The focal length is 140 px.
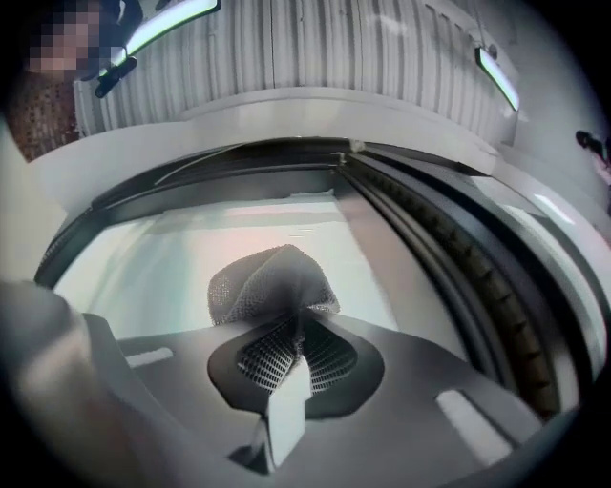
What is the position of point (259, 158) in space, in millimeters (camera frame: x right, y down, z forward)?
(-77, -142, 223)

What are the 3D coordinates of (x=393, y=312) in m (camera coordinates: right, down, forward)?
(0.084, 0.067, 0.115)

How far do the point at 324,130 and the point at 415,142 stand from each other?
80.7cm

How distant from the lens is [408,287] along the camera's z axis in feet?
0.33

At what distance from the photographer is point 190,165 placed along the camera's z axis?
222 millimetres

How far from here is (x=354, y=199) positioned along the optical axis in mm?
196

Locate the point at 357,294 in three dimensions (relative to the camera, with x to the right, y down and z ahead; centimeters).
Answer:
(5.3, 5.3, 13.4)

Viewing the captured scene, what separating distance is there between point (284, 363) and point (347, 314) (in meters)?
0.07

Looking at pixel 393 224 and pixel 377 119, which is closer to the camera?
pixel 393 224

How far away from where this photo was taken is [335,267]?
0.16m

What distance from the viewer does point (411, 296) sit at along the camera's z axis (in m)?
0.10

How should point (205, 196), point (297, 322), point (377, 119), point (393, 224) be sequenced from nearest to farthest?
point (297, 322)
point (393, 224)
point (205, 196)
point (377, 119)

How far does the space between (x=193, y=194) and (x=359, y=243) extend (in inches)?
12.96

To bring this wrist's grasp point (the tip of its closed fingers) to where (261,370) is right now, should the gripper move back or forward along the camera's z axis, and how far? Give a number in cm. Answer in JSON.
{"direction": "back", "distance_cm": 4.2}

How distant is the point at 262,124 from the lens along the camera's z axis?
31.68 inches

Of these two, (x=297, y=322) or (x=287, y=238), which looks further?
(x=287, y=238)

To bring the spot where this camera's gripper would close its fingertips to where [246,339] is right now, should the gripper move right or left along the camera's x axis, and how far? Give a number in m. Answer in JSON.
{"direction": "left", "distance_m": 0.022}

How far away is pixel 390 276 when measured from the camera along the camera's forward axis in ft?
0.41

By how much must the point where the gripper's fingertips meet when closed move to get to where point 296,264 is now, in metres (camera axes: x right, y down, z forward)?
(0.001, -0.033, 0.012)

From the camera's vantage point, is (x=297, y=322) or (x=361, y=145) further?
(x=361, y=145)

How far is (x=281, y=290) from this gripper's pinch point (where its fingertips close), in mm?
18

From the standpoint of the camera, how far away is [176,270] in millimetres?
158

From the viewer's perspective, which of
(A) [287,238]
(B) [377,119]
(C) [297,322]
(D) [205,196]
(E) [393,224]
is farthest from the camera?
(B) [377,119]

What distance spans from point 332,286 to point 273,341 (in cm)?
8.3

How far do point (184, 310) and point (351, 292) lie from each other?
0.579 ft

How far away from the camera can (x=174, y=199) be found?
0.25 metres

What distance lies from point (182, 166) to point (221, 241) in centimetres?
19.8
